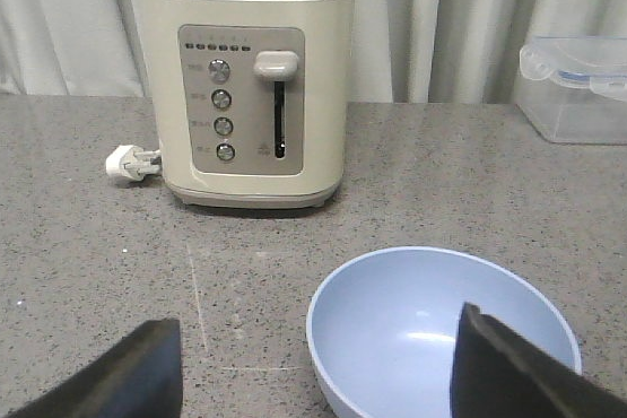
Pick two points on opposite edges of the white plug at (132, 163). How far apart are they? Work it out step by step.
True size ≈ 3.0 cm
Endpoints: (131, 179), (135, 146)
Size in the image = √((135 − 131)² + (179 − 146)²) = 33 px
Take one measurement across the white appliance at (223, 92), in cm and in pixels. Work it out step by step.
True size ≈ 14.0 cm
Endpoints: (151, 92), (347, 92)
Size in the image = 347 − 151 = 196 px
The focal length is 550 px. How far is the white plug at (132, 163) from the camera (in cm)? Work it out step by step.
Depth = focal length × true size / size in the image = 550 × 3.0 / 33 = 50.0 cm
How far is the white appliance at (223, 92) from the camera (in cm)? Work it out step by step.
Depth = focal length × true size / size in the image = 550 × 14.0 / 196 = 39.3 cm
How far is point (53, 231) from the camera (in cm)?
43.3
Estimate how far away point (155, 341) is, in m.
0.094
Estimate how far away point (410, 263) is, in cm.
33.5
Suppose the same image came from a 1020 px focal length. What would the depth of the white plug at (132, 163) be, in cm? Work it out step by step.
Depth = focal length × true size / size in the image = 1020 × 3.0 / 33 = 92.7 cm
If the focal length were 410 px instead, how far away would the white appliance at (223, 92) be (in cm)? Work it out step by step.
Depth = focal length × true size / size in the image = 410 × 14.0 / 196 = 29.3 cm
